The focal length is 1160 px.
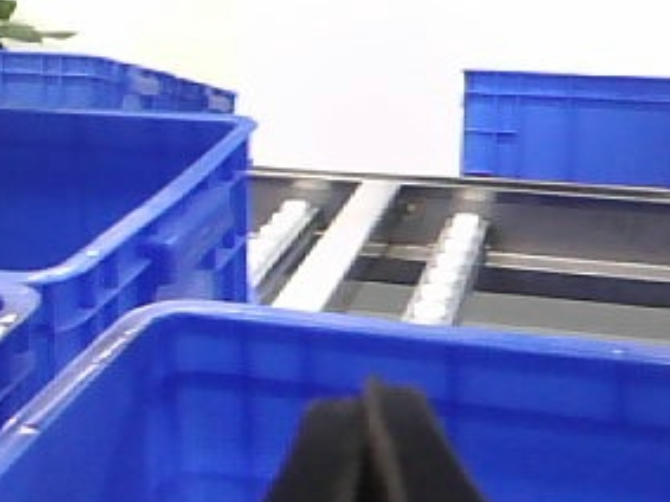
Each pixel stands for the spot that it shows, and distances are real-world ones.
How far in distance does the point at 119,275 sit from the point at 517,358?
9.12 inches

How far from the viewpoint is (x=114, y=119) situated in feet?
2.744

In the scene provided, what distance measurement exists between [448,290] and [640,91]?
377 millimetres

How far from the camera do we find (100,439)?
18.08 inches

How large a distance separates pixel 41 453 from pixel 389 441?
0.335 metres

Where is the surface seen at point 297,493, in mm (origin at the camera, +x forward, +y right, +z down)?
(94, -3, 19)

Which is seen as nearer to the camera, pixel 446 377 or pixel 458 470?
pixel 458 470

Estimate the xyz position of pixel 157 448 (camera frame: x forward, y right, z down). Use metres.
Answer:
(0.511, -0.076, 0.085)

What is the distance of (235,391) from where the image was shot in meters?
0.506

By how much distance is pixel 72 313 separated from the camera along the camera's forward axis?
0.559m

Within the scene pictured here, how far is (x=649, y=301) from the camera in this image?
104.3cm

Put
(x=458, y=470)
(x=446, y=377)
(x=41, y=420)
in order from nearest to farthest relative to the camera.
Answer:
1. (x=458, y=470)
2. (x=41, y=420)
3. (x=446, y=377)

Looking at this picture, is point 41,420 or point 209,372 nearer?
point 41,420

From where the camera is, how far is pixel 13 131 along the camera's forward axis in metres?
0.865

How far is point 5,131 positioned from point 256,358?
17.61 inches

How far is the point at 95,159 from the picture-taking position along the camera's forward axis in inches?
33.64

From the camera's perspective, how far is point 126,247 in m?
0.609

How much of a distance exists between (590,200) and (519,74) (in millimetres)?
209

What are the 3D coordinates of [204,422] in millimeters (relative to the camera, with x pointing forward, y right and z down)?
(516, -57, 75)

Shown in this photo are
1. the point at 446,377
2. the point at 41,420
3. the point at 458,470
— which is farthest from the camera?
the point at 446,377

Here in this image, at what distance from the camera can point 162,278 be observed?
65.3 centimetres

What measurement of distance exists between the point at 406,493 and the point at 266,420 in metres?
0.419
